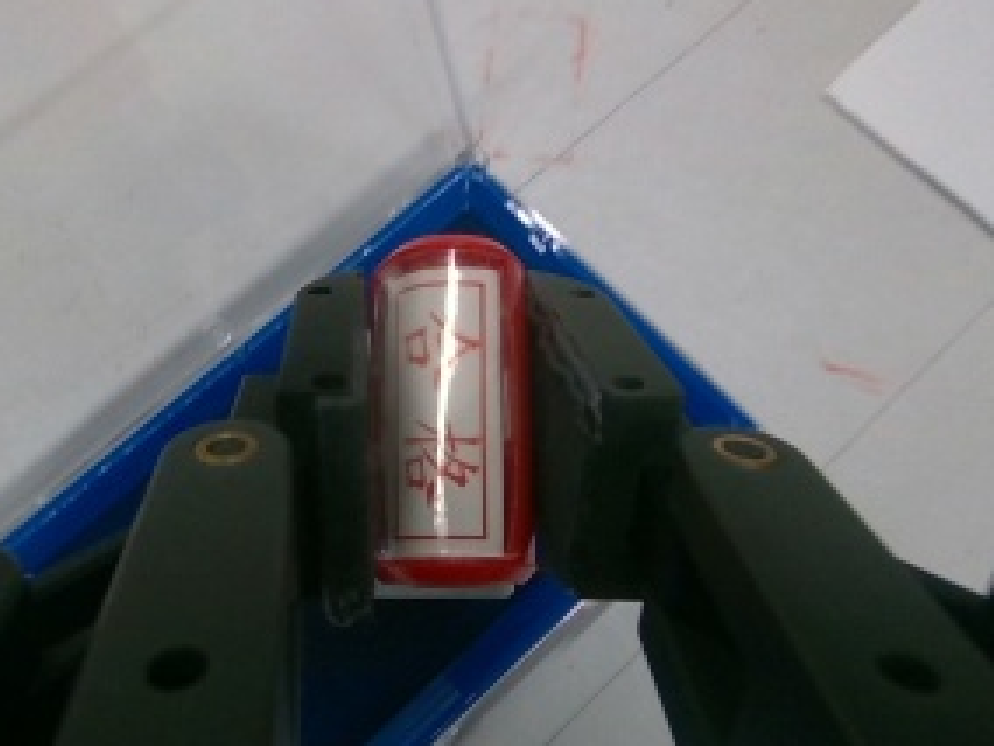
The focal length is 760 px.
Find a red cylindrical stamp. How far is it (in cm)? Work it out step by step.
Pixel: (449, 369)
Endpoints: (447, 236), (457, 586)
Size in the image = √((457 - 447)² + (586 - 236)²) = 350 px
Actual size ≈ 4.8 cm
Depth = focal length · actual size / size in the image = 760 · 4.8 / 350 = 10.4 cm
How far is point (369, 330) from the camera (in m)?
0.11
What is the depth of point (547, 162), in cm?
18.3
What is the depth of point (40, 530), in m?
0.15
